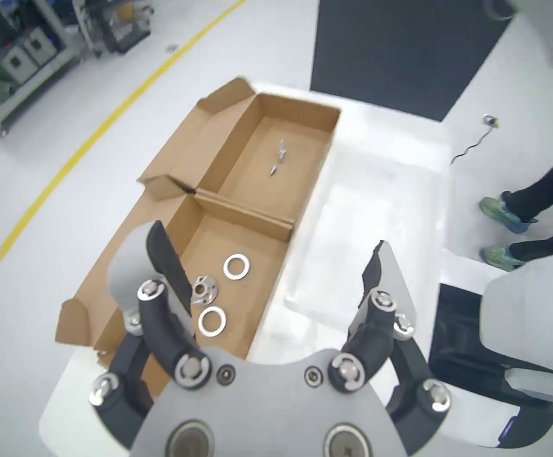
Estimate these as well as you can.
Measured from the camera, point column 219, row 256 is forty-two centimetres away.
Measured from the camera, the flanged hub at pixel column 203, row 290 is forty centimetres away.
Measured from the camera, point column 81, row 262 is one hundred twenty centimetres away.
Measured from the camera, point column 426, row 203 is forty-four centimetres away.
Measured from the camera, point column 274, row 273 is forty centimetres away.
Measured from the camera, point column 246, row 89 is fifty-two centimetres away.
